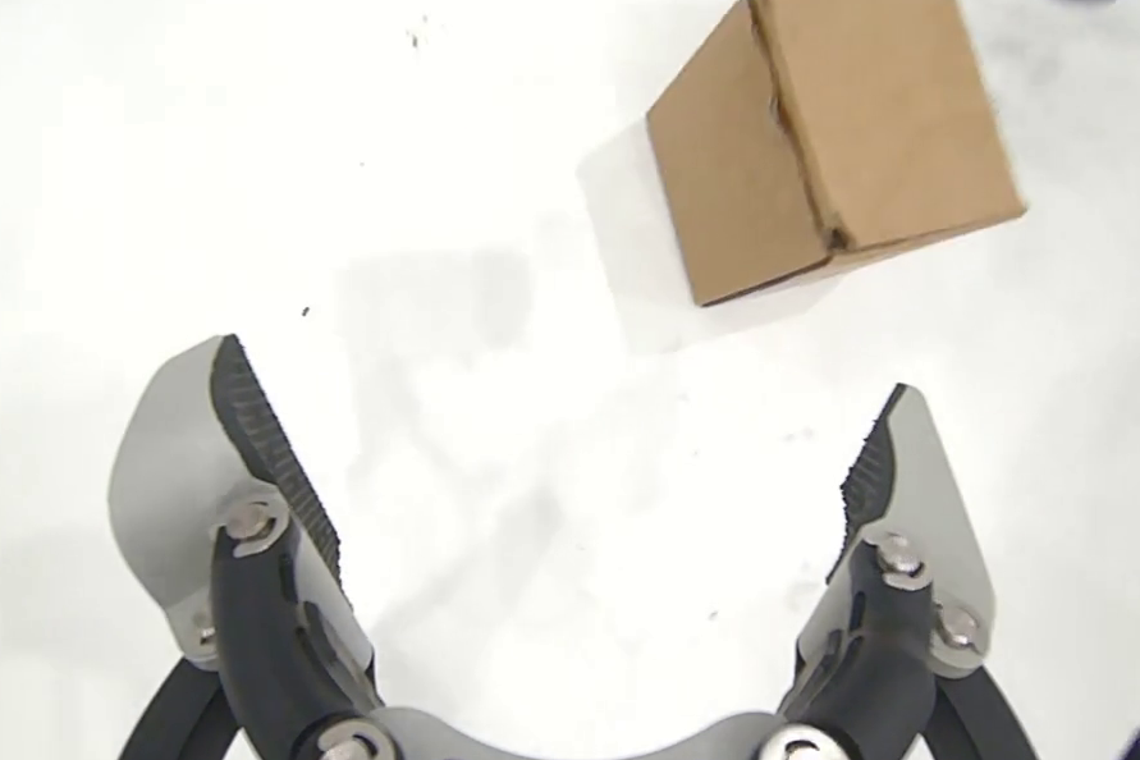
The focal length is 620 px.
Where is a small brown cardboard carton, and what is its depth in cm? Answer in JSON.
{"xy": [831, 128], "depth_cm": 16.7}
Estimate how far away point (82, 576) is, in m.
0.188
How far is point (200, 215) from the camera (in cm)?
20.7
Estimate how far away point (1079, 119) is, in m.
0.300
